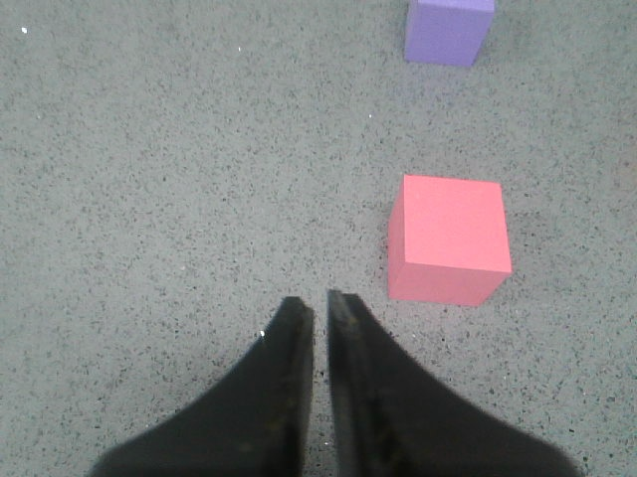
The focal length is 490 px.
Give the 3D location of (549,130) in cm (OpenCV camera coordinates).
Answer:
(19.1, -7.1, 40.8)

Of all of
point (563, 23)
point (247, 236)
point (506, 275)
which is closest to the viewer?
point (506, 275)

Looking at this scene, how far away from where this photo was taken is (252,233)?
1.144 ft

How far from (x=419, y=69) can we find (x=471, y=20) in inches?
2.31

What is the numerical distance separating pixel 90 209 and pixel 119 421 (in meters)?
0.150

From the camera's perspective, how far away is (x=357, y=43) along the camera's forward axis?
1.480 feet

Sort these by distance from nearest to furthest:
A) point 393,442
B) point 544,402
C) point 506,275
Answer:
point 393,442 < point 506,275 < point 544,402

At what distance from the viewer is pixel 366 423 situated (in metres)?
0.077

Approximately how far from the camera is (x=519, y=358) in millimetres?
313

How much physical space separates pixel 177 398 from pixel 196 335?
39 mm

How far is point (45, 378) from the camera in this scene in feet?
0.966

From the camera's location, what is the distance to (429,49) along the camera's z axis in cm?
42.7

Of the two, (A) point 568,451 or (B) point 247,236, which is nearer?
(A) point 568,451

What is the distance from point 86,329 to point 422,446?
0.982ft

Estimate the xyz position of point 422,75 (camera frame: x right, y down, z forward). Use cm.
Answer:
(9.1, -12.5, 43.4)

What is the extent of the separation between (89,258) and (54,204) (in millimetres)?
54

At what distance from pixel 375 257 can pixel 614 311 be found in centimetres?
16.3

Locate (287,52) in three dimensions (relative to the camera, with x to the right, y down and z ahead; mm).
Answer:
(-29, -148, 441)

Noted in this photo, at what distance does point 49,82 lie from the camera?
0.411 meters

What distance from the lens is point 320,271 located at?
1.101ft

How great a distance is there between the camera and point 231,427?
0.210 ft

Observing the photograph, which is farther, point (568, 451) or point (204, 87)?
point (204, 87)

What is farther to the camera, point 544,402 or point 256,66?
point 256,66
